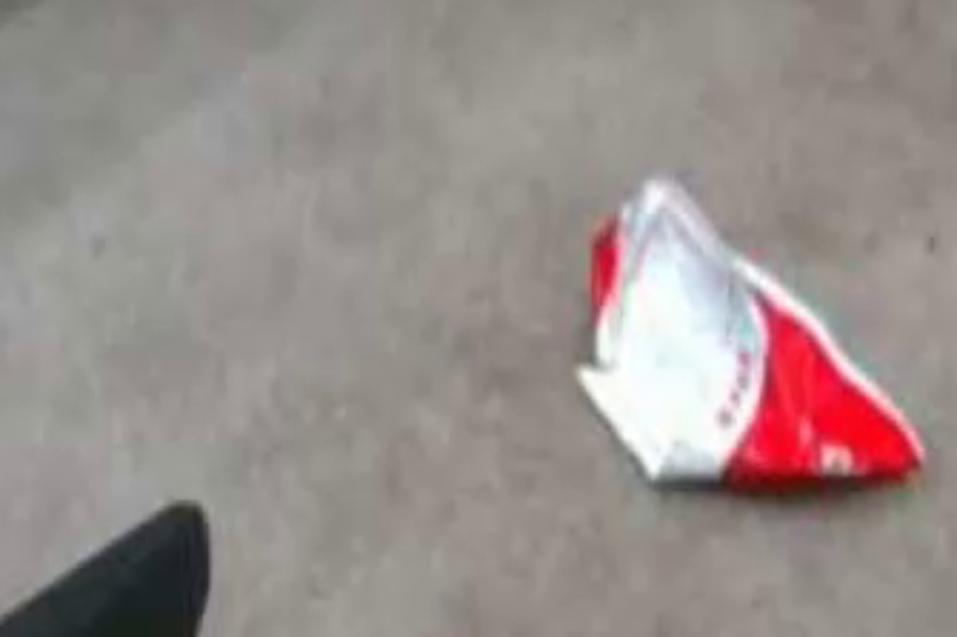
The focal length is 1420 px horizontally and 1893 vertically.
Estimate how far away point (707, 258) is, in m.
0.61
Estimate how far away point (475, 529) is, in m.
0.56
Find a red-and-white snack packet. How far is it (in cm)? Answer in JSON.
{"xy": [732, 358], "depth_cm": 58.2}
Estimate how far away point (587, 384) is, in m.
0.62
